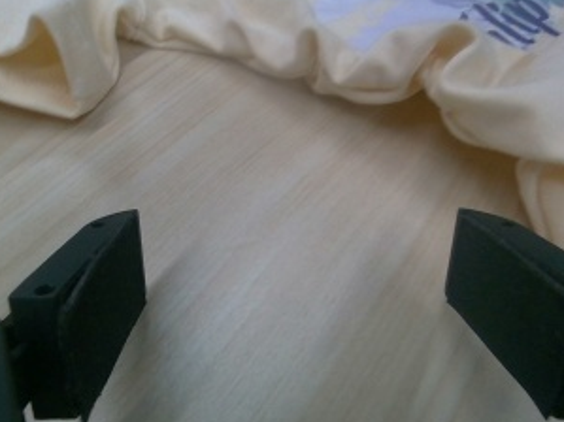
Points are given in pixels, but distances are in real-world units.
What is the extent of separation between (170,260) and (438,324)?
2.88 inches

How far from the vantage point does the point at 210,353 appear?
3.90 inches

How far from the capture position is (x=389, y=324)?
107mm

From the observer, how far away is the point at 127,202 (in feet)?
0.401

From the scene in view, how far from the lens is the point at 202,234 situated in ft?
0.388

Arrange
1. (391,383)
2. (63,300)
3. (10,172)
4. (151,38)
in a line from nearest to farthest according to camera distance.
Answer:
1. (63,300)
2. (391,383)
3. (10,172)
4. (151,38)

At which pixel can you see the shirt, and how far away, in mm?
[381,61], 142 mm

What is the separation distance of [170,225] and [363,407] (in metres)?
0.070

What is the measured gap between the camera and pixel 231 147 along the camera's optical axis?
139mm

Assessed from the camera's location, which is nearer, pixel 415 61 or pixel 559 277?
pixel 559 277

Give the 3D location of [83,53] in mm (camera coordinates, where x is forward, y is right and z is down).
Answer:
(135, -68, -54)

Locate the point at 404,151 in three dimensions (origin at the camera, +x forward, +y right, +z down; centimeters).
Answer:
(14.4, 4.2, -2.1)

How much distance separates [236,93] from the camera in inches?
6.10

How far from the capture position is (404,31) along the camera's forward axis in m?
0.139

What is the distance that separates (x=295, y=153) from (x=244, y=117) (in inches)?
0.97

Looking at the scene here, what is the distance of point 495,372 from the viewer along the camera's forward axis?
0.101m

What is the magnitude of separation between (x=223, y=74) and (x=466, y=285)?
118 mm

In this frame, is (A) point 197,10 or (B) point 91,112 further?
(A) point 197,10
